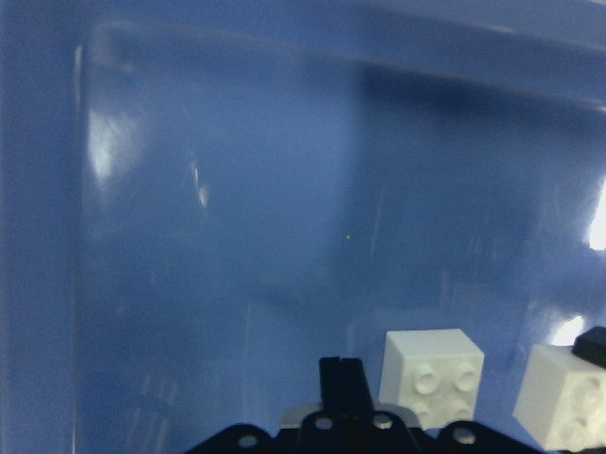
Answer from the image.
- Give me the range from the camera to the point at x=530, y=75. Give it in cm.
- 14.6 centimetres
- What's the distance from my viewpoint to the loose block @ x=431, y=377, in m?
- 0.162 metres
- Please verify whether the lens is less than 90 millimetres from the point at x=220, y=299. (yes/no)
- no
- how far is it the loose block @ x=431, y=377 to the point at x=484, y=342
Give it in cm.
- 3.9 centimetres
